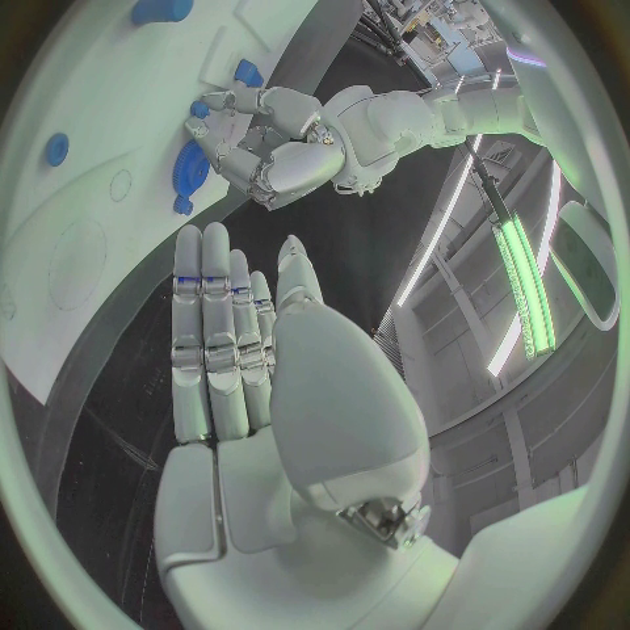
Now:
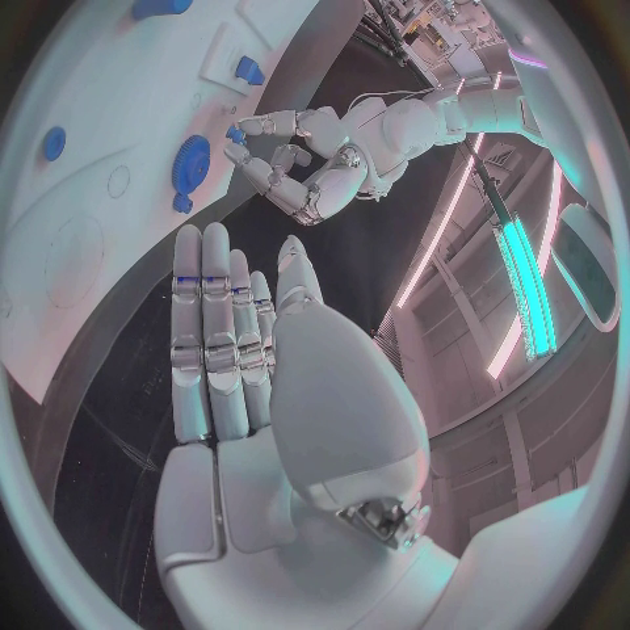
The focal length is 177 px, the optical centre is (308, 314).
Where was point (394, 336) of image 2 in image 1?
[394, 335]
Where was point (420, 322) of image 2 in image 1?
[420, 320]
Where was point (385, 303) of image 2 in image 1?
[385, 302]
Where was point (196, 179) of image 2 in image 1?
[196, 181]
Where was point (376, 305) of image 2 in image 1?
[376, 304]
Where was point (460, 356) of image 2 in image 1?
[460, 354]
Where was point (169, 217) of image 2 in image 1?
[170, 219]
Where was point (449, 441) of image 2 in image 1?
[449, 440]
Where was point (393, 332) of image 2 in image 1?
[393, 331]
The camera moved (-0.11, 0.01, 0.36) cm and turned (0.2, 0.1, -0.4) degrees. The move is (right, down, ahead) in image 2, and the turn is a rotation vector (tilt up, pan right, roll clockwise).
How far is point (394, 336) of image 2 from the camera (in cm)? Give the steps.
Match in image 1: (394, 335)
Lens distortion: too large to triangulate
Depth ~ 193.3 cm
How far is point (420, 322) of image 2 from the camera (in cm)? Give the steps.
Match in image 1: (420, 320)
Lens distortion: too large to triangulate
Depth ~ 273.1 cm
